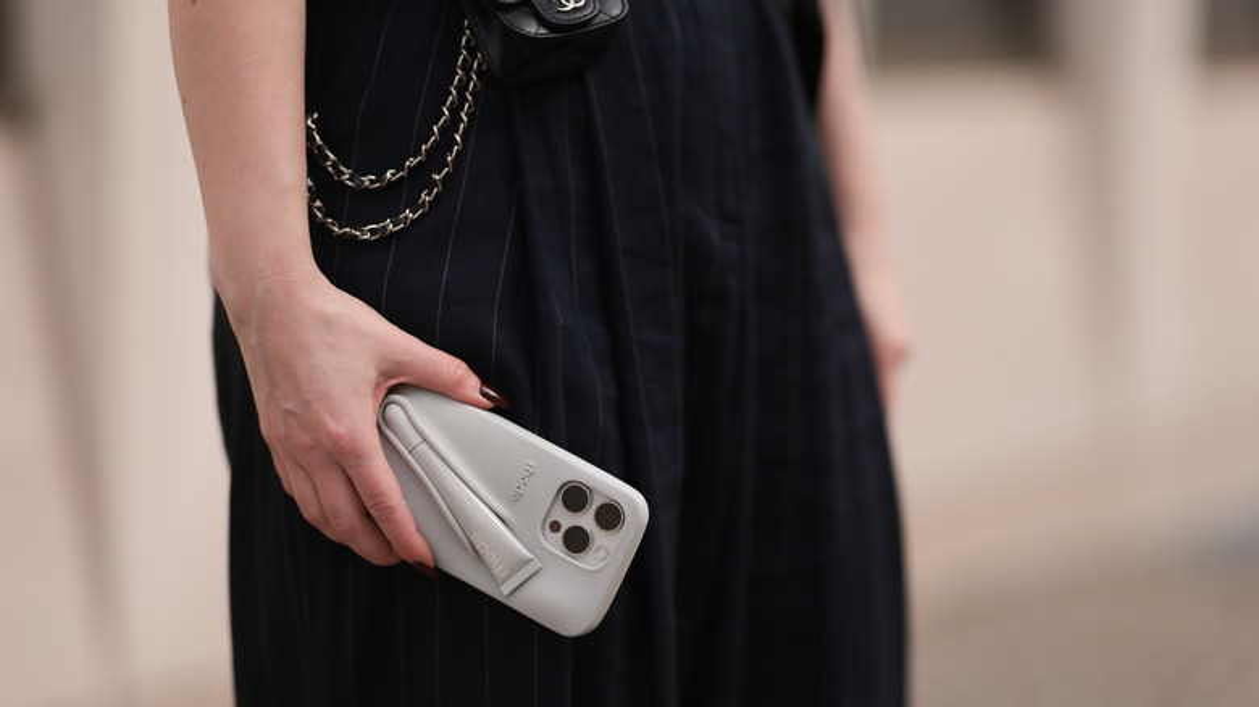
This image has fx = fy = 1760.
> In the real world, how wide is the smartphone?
It measures about 3.2 in.
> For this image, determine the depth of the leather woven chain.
The camera is 35.3 in from the leather woven chain.
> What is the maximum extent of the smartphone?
It's about 5.8 in long.
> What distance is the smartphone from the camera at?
Maybe 34.9 in.
